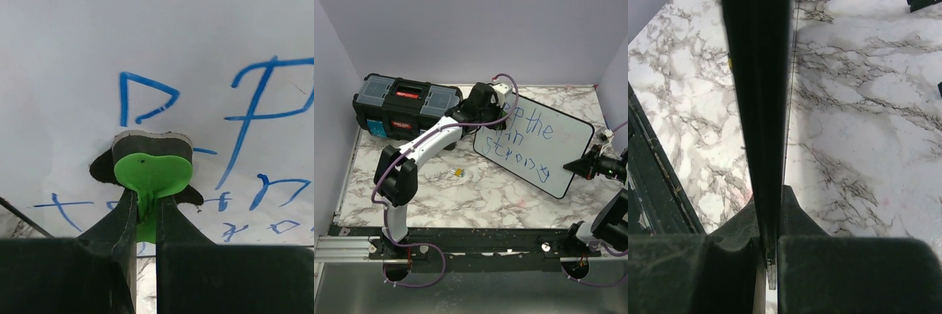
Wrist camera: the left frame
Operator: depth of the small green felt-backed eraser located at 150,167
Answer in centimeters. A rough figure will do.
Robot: 12 cm.
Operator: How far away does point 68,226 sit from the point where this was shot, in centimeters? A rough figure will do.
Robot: 22 cm.
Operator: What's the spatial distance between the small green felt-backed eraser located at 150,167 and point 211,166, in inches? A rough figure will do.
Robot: 2 in.
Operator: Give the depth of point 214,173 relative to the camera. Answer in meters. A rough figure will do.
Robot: 0.16 m.
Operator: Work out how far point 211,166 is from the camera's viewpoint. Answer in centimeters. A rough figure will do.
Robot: 15 cm.
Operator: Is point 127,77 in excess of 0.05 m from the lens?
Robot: Yes.
